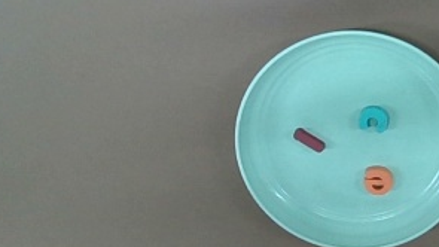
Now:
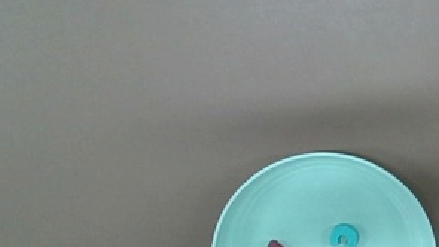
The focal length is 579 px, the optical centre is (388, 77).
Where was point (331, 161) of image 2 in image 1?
[350, 40]
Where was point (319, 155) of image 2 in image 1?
[338, 34]
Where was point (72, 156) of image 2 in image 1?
[76, 59]
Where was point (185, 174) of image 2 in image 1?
[197, 67]
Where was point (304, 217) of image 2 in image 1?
[328, 102]
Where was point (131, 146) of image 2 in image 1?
[136, 42]
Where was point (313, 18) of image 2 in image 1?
out of view
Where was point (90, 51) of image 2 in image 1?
out of view
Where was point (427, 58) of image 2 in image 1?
out of view
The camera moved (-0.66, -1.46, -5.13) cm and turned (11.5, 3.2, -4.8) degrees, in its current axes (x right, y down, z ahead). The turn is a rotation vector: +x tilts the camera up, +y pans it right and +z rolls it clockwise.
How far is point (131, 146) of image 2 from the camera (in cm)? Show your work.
Match in image 1: (136, 42)
Lens distortion: small
Corrected for the turn = (136, 42) rotated by (-11.5, -3.2, 4.8) degrees = (94, 136)
Shift in x = 94 - 131 = -37 px
Pixels from centre = 94 - 388 = -294 px
Depth = (focal length · move right - pixels from centre · move ahead) / shift = (579 · (-0.66) - (-294) · (-5.13)) / (-37) = (-382.14 - 1508.22) / (-37) = -1890.36 / (-37) = 51.1 cm
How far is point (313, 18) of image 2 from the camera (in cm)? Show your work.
Match in image 1: out of view, so can't triangulate
Depth by eye ≈ 51.1 cm
